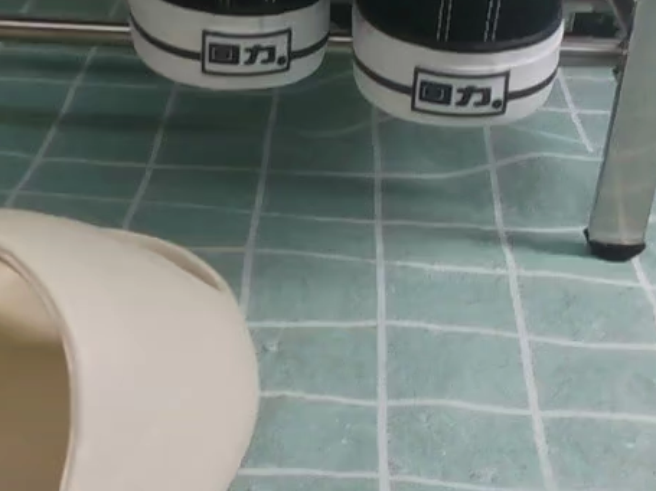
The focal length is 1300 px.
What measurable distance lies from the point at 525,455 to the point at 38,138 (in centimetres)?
25.9

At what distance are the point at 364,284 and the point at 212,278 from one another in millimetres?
59

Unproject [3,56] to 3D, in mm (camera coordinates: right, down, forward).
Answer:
(-151, -88, 602)

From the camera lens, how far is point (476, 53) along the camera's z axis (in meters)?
0.407

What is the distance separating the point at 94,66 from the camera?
1.947ft

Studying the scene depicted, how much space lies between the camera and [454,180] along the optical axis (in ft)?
1.642

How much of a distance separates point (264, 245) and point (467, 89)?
0.301ft

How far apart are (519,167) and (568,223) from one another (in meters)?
0.045

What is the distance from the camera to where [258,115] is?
548 mm

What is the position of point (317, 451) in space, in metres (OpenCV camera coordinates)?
(-0.003, 0.057, 0.359)

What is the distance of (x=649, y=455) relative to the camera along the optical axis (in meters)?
0.363

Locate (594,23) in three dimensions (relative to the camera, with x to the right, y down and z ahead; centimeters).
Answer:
(10.1, -8.4, 50.9)

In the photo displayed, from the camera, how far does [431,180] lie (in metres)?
0.500

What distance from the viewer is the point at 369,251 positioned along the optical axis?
45.4 centimetres

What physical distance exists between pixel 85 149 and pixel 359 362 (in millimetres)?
179

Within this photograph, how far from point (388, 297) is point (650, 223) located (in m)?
0.109

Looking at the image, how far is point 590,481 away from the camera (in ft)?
1.157

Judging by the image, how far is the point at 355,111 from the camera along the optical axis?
21.75 inches
